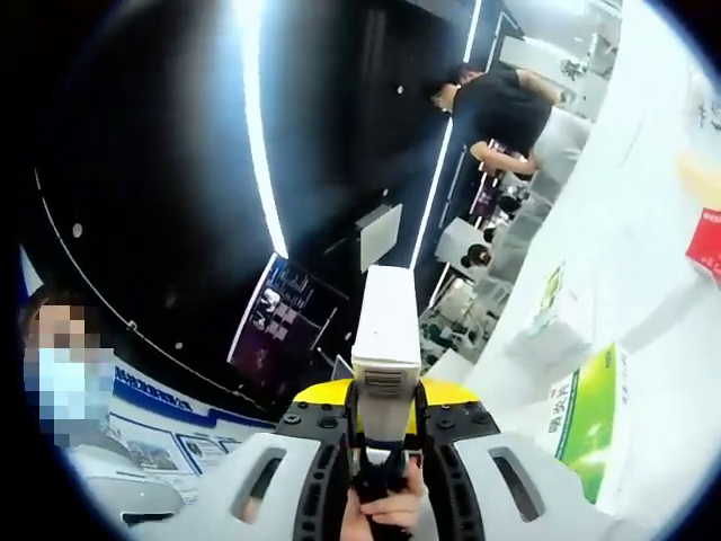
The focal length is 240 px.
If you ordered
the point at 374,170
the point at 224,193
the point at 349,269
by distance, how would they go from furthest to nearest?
the point at 349,269 → the point at 374,170 → the point at 224,193

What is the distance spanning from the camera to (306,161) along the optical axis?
7.313ft

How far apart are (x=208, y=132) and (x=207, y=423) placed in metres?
2.866

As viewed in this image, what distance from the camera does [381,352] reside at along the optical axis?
0.101 m

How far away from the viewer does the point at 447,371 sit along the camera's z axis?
1.971m

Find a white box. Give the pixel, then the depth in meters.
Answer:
(385,321), 0.119 meters

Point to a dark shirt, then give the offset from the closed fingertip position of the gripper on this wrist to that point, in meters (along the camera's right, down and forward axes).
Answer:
[507,107], offset (0.660, -0.974, 0.815)

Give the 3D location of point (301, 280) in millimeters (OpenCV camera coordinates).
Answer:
(-330, 20, 902)

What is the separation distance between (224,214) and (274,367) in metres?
1.637

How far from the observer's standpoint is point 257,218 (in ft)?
6.909

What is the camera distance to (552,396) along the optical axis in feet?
0.476

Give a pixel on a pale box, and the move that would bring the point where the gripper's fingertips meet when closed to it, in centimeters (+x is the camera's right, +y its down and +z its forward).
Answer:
[552,310], offset (16.7, -1.8, 7.9)

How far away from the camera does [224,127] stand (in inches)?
52.19

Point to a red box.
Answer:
(708, 242)

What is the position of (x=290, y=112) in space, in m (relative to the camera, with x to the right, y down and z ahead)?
(-0.883, -1.515, 1.711)

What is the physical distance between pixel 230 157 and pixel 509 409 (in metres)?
2.288

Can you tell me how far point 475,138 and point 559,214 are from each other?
758 mm

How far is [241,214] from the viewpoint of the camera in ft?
6.384

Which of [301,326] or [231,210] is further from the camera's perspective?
[231,210]

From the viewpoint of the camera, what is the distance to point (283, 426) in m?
0.065

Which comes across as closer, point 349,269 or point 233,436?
point 233,436
